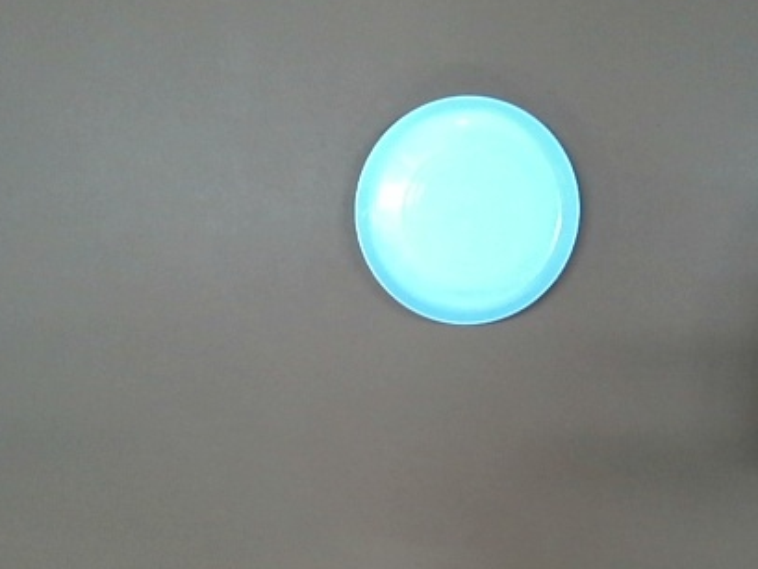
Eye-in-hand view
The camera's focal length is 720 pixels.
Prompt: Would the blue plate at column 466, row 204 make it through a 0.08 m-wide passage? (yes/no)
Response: no

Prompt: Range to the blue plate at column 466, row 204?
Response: roughly 597 mm

